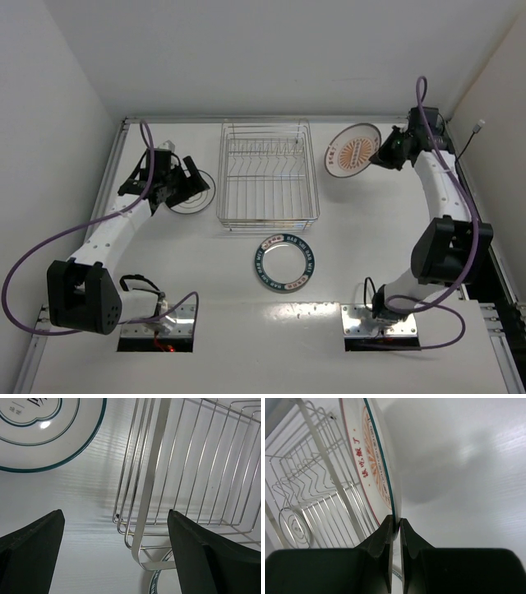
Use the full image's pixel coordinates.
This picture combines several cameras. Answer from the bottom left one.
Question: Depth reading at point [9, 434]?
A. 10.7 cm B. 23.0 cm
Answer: B. 23.0 cm

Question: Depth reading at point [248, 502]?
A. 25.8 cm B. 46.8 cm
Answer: B. 46.8 cm

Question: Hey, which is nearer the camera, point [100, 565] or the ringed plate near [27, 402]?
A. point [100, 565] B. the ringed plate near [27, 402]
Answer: B. the ringed plate near [27, 402]

